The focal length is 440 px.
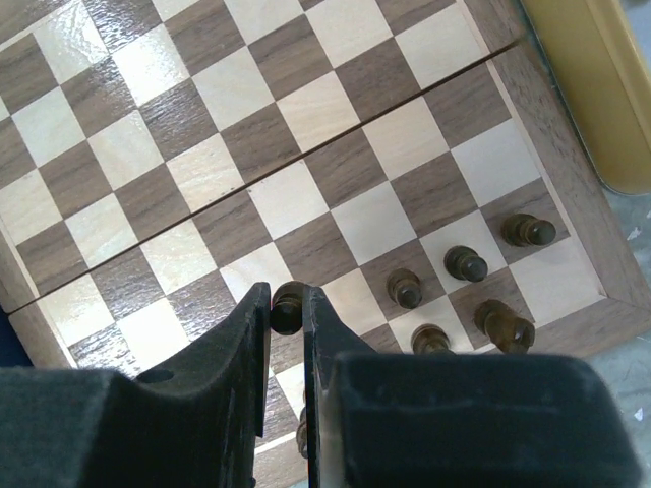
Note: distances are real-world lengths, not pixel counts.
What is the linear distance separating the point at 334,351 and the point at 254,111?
0.150 m

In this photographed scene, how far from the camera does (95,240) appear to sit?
8.55 inches

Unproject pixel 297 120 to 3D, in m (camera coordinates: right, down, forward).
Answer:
(-0.013, -0.058, 0.207)

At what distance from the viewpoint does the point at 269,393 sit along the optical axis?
0.219 m

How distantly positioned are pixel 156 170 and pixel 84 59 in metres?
0.065

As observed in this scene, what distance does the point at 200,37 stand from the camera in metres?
0.206

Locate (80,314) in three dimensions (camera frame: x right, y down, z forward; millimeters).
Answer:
(-126, 36, 221)

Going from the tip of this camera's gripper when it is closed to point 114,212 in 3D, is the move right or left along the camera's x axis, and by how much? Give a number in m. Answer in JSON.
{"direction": "left", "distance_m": 0.093}

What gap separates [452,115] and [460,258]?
0.216 ft

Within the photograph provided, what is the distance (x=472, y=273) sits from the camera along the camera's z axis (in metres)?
0.183

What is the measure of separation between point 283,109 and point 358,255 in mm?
78

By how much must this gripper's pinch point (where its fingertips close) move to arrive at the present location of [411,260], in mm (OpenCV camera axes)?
(52, -10, 60)

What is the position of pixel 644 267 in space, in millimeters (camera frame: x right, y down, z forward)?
(161, 12, 228)

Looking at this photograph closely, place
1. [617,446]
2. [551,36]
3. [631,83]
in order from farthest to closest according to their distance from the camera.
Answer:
1. [551,36]
2. [631,83]
3. [617,446]

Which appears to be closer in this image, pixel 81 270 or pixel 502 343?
pixel 502 343

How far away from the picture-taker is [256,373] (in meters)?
0.105

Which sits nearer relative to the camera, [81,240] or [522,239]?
[522,239]

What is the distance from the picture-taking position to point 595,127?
207mm

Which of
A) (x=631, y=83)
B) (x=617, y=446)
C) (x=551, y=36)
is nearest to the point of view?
(x=617, y=446)

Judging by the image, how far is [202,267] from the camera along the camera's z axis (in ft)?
0.705

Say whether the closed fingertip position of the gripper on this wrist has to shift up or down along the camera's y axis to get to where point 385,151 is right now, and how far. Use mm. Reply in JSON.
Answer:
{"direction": "up", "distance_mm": 61}

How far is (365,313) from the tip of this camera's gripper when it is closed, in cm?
7.3

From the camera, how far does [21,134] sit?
21.5cm

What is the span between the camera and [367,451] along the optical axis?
0.100ft

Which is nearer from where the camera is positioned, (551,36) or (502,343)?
(502,343)

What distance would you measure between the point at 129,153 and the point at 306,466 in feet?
0.588
